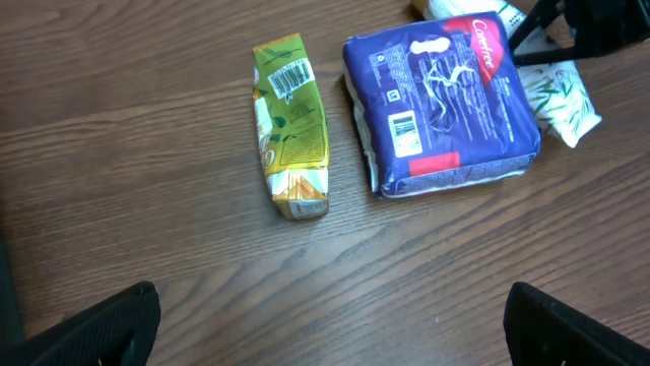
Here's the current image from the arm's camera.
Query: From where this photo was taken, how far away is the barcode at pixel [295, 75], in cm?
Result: About 24 cm.
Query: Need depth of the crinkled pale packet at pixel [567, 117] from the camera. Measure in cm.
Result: About 27 cm.
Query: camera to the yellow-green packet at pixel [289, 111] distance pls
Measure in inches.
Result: About 10 in.
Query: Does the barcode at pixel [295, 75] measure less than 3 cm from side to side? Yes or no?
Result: Yes.
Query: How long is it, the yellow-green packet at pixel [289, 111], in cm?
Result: About 13 cm.
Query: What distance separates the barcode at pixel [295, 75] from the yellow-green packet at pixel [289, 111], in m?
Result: About 0.03 m.
